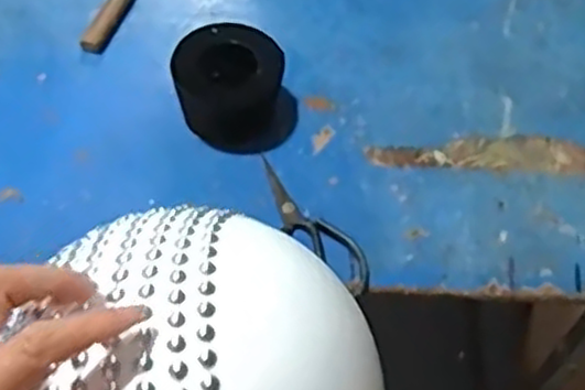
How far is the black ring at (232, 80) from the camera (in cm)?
83.6
